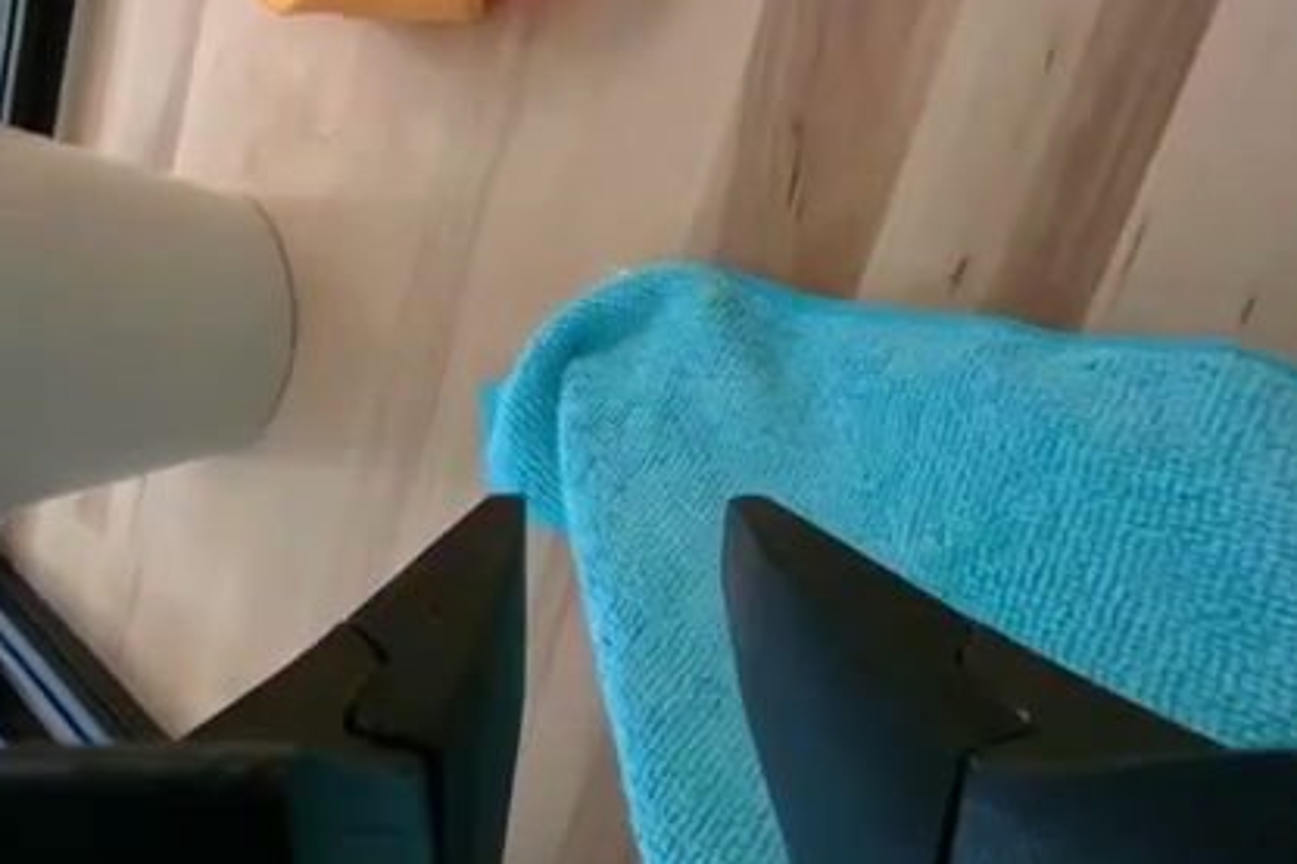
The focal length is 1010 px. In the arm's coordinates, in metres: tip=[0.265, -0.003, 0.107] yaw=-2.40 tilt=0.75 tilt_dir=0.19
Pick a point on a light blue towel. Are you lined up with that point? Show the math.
Light blue towel: pixel (1233, 528)
Going straight down, the gripper lands at: (915, 484)
Offset right in the picture ≈ 0.047 m
Offset up in the picture ≈ -0.002 m
Picture right, in the arm's axes = (cos(yaw), sin(yaw)) = (cos(-2.40), sin(-2.40)) = (-0.737, -0.675)
Picture up, in the arm's axes = (-sin(yaw), cos(yaw)) = (0.675, -0.737)
Move = offset right · picture right + offset up · picture up = 0.047 · (-0.737, -0.675) + (-0.002) · (0.675, -0.737) = (-0.036, -0.030) m
Target = tip + move = (0.265, -0.003) + (-0.036, -0.030) = (0.229, -0.033) m
Distance to move = √((-0.036)² + (-0.030)²) = 0.047 m
Lined up (within 0.02 m)? 0.047 ≥ 0.02, so no
